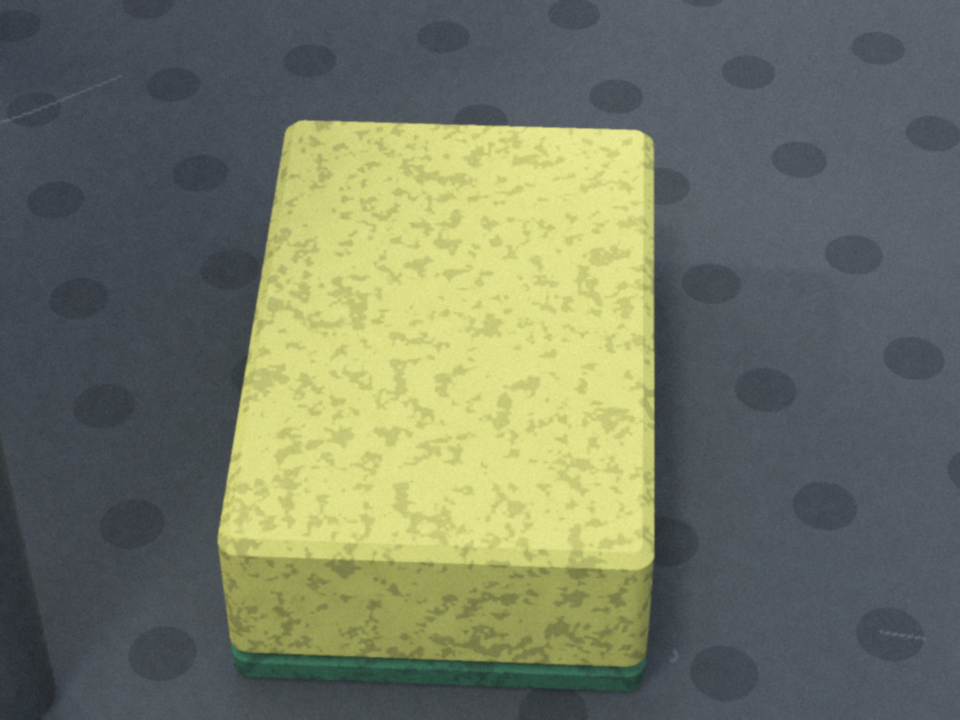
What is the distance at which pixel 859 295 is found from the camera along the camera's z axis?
0.48 meters

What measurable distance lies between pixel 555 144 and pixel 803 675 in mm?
114

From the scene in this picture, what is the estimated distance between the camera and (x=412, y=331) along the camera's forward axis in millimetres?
421

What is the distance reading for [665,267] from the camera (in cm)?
48.5

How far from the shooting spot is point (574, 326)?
0.42m

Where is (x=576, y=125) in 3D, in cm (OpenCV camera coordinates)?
(2.1, -5.1, 51.7)

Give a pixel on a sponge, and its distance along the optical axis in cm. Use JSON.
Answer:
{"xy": [449, 411], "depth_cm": 40.8}

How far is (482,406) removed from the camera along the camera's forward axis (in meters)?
0.41

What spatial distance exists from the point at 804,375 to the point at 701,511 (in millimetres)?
42

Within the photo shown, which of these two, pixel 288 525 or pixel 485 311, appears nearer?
pixel 288 525

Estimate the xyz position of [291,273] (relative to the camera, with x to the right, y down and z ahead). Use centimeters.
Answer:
(-3.4, -1.6, 43.2)

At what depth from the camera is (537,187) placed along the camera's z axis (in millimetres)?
448

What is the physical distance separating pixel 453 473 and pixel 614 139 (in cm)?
9.2

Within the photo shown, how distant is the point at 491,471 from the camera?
39.8 cm

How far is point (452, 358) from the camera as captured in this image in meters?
0.42

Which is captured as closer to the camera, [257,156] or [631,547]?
[631,547]

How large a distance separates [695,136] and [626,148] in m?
0.06

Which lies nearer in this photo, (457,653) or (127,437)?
(457,653)
